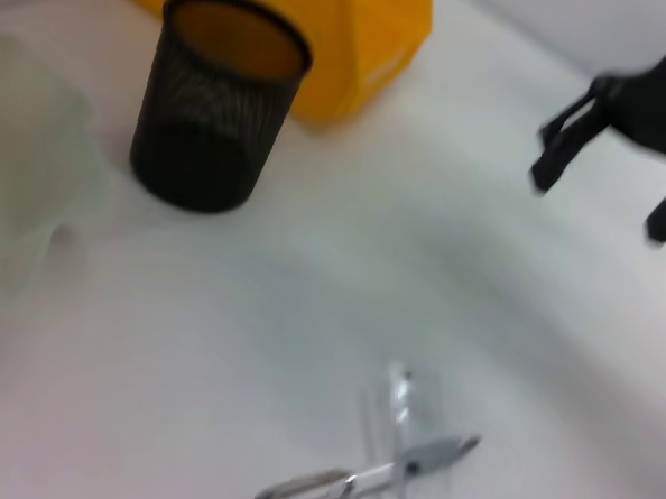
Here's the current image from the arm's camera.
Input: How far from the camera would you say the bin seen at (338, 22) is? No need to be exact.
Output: 45 centimetres from the camera.
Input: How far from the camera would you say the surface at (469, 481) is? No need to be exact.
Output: 37 centimetres from the camera.
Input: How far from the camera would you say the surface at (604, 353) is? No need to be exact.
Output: 50 centimetres from the camera.
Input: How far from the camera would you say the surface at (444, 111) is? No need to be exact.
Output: 65 centimetres from the camera.
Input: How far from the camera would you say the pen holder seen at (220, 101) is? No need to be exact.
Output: 35 centimetres from the camera.
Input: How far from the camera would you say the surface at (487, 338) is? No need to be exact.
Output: 46 centimetres from the camera.
